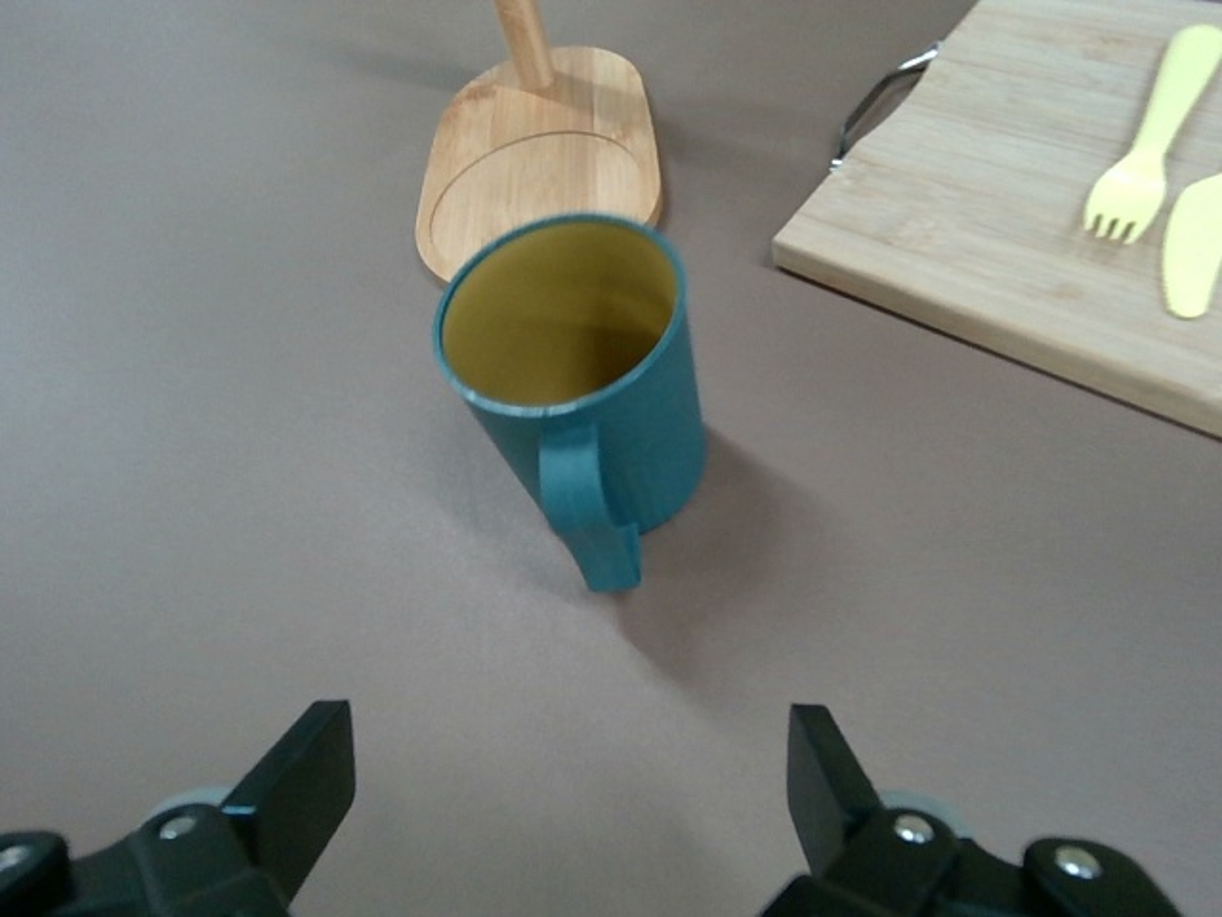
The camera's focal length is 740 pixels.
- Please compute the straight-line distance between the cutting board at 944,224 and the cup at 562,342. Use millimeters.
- 180 mm.
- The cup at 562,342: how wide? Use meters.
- 0.072 m.
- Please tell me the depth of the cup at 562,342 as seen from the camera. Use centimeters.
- 29.4 cm.
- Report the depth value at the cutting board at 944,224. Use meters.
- 0.326 m.
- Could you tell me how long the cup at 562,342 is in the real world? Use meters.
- 0.119 m.
